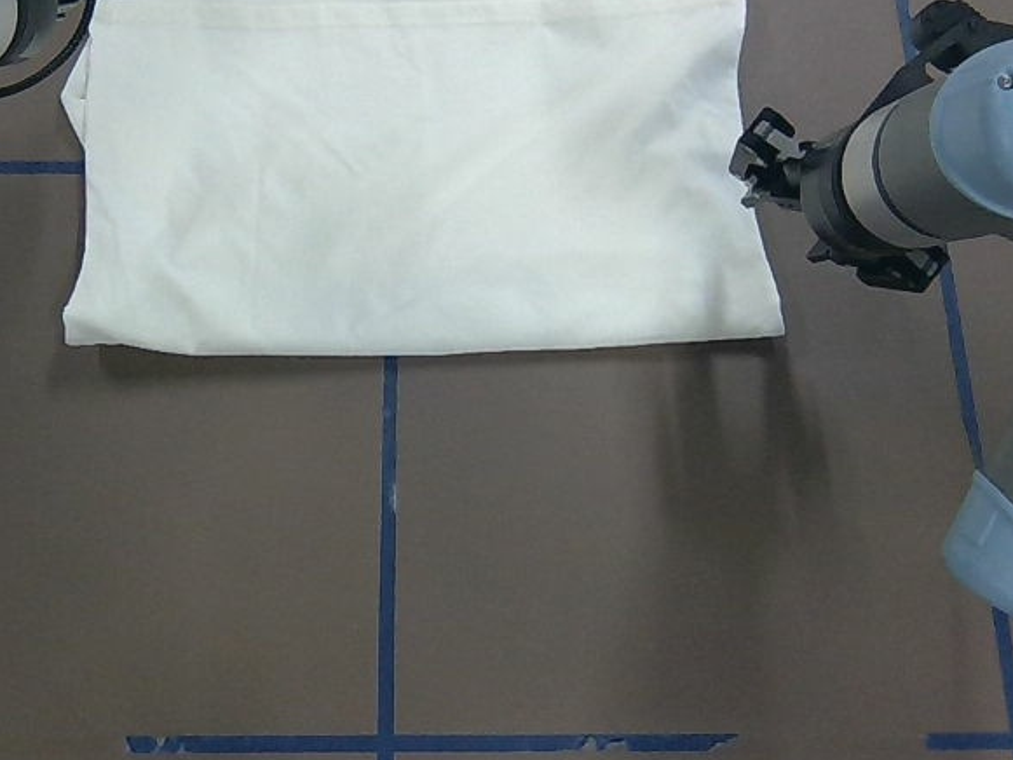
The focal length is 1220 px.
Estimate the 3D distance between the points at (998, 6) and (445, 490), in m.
0.580
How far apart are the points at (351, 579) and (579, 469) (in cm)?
16.9
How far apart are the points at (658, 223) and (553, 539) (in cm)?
23.6
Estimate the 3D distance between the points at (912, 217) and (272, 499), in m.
0.443
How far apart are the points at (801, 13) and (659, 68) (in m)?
0.142
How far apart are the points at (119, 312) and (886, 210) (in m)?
0.485
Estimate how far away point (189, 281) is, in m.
0.829
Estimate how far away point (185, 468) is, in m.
0.821
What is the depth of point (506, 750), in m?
0.760
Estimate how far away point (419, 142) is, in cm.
89.7
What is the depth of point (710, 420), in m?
0.831
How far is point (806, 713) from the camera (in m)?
0.767
